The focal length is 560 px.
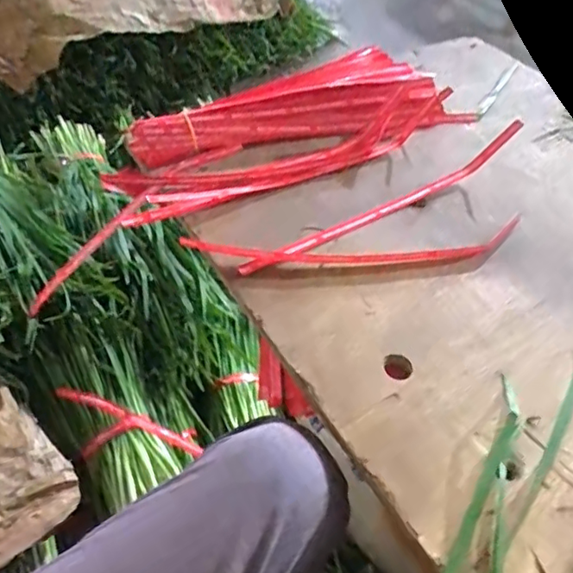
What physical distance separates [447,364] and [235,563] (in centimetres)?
20.4

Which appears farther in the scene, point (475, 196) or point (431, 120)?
point (431, 120)

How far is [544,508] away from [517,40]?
60.81 inches

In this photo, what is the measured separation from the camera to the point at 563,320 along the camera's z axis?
0.449 meters

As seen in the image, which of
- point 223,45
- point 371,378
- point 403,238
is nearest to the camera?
point 371,378

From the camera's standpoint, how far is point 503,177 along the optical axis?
557mm

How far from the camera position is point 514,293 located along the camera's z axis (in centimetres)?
46.6

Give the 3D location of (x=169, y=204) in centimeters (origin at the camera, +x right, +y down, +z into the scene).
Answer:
(-10.3, -7.2, 49.6)

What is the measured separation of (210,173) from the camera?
1.769 ft

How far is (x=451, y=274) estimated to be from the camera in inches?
18.85

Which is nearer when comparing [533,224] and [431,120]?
[533,224]

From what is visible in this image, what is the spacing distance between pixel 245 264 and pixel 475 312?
0.628ft

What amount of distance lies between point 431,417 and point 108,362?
0.450 meters

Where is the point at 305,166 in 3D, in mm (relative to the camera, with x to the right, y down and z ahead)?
(19, -119, 557)

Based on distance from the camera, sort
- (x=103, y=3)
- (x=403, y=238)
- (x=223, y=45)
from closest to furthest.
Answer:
(x=403, y=238) → (x=103, y=3) → (x=223, y=45)

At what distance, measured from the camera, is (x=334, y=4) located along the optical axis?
4.899 feet

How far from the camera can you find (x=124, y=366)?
2.368ft

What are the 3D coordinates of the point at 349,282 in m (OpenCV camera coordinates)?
(0.053, -0.003, 0.472)

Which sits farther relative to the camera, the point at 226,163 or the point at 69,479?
the point at 69,479

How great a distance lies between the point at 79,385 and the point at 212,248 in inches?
12.19

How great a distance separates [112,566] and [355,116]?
0.478 meters

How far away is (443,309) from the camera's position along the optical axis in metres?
0.455

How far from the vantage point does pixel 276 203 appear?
52.7cm
